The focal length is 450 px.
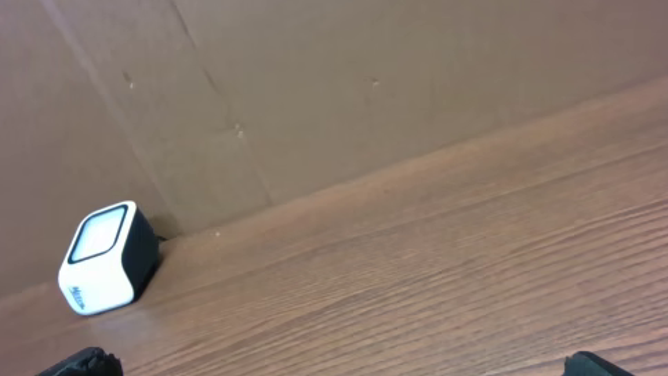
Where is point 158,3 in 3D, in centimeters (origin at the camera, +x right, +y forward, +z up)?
(-20.8, 54.6, 21.8)

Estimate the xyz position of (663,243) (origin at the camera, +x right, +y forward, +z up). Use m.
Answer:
(0.241, 0.315, -0.041)

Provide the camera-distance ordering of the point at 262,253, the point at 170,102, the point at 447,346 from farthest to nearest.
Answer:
1. the point at 170,102
2. the point at 262,253
3. the point at 447,346

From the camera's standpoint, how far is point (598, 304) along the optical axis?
291 millimetres

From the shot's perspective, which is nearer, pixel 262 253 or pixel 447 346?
pixel 447 346

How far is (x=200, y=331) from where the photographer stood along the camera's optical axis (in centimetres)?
44.0

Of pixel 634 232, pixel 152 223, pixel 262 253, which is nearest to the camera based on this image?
pixel 634 232

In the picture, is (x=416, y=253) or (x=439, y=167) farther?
(x=439, y=167)

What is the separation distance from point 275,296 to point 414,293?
0.483ft

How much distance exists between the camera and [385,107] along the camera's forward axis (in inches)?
23.19

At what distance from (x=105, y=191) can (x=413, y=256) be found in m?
0.47

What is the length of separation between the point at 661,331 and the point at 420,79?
1.298ft

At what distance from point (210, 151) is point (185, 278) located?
177 millimetres

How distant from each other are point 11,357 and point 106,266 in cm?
16.6

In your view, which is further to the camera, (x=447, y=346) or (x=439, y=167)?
(x=439, y=167)

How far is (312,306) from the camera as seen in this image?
16.00 inches

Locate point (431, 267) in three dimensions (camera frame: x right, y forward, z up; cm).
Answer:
(8.7, 39.3, -7.1)

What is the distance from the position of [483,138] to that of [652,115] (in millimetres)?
186

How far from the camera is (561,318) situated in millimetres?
292

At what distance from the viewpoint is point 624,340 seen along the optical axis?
0.26m

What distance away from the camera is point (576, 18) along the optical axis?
53.3cm

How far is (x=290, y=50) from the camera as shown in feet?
1.85

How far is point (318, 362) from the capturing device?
0.34 m
